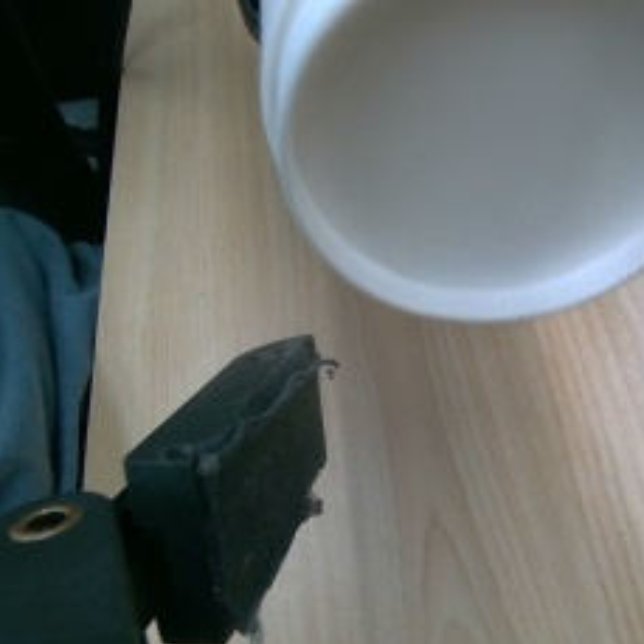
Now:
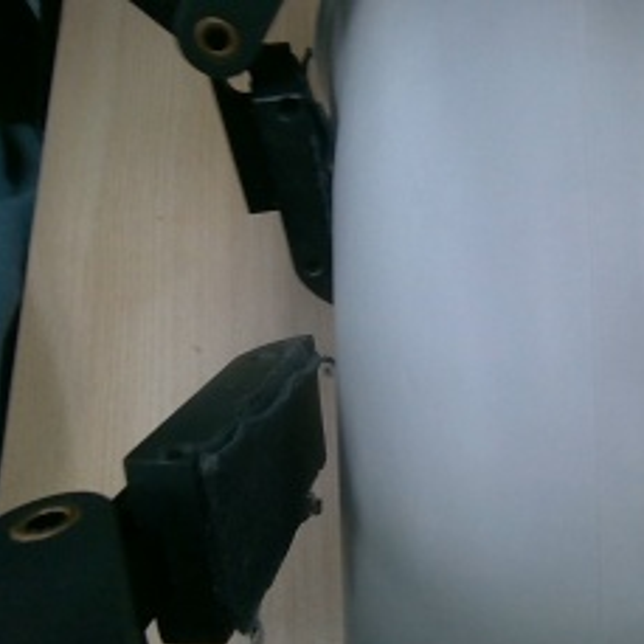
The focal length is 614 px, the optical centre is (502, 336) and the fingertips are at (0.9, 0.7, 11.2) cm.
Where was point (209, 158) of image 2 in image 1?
[238, 242]
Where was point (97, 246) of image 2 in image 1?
[151, 321]
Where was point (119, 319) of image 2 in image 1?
[173, 376]
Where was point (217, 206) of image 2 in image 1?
[248, 277]
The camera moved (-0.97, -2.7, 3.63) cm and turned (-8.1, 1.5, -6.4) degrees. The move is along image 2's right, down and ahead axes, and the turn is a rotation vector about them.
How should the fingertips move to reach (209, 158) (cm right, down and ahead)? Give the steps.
Same point in image 1: (238, 242)
Lens distortion: small
With the camera's turn undone = (238, 242) rotated by (8.1, -1.5, 6.4) degrees = (226, 117)
Shift in y = 117 − 158 = -41 px
Pixels from centre = 117 − 336 = -219 px
Depth = (focal length × move down − pixels from centre × move ahead) / shift = (614 × (-2.7) − (-219) × 3.63) / (-41) = (-1657.8 − (-794.97)) / (-41) = -862.83 / (-41) = 21.0 cm
Right of the camera = (x − centre x) × depth / focal length = (209 − 502) × 21.0 / 614 = -10.0 cm
Down from the camera = (y − centre y) × depth / focal length = (158 − 336) × 21.0 / 614 = -6.1 cm
Offset = (right, down, depth) − fingertips = (-10.0, -6.1, 21.0) − (0.9, 0.7, 11.2) = (-10.9, -6.8, 9.8) cm
Would closing now pinch that exact spot? no
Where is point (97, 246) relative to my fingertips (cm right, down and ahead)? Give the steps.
Same point in image 1: (151, 321)
Lens distortion: small
With the camera's turn undone = (151, 321) rotated by (8.1, -1.5, 6.4) degrees = (132, 191)
Shift in y = 191 − 246 = -55 px
Pixels from centre = 191 − 336 = -145 px
Depth = (focal length × move down − pixels from centre × move ahead) / shift = (614 × (-2.7) − (-145) × 3.63) / (-55) = (-1657.8 − (-526.35)) / (-55) = -1131.45 / (-55) = 20.6 cm
Right of the camera ≈ -13.8 cm
Down from the camera ≈ -3.1 cm
Offset = (right, down, depth) − fingertips = (-13.8, -3.1, 20.6) − (0.9, 0.7, 11.2) = (-14.7, -3.8, 9.4) cm
Would closing now pinch that exact spot? no
